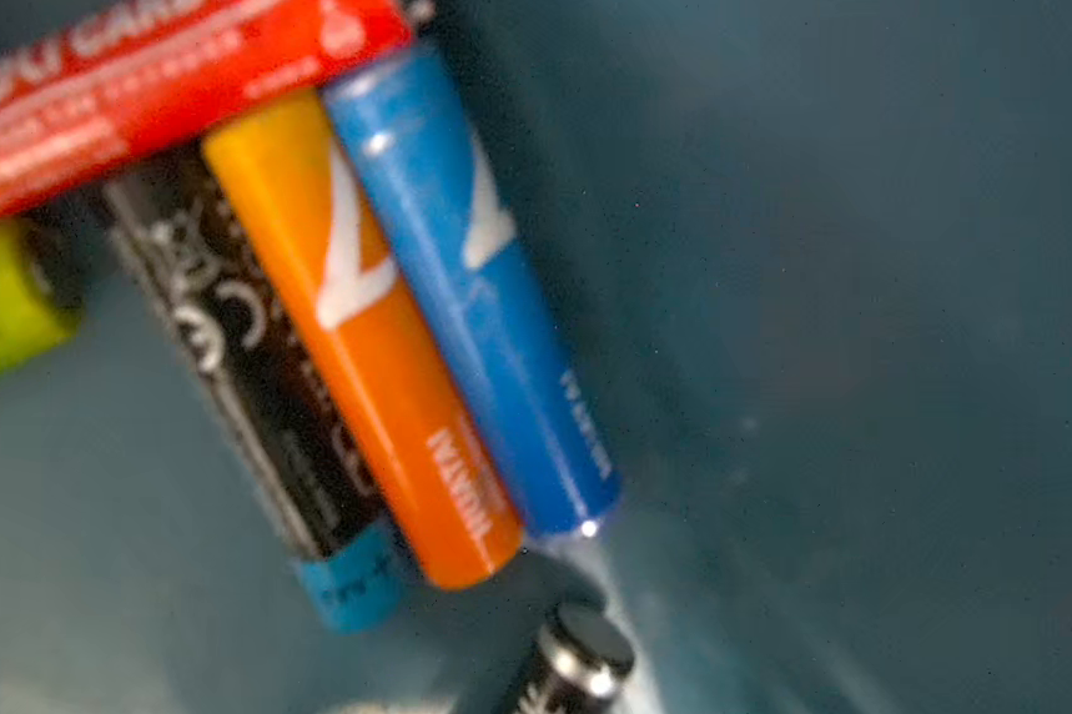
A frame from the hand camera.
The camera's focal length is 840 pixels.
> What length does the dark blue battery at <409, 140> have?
0.042m
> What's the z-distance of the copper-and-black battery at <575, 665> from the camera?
0.089m
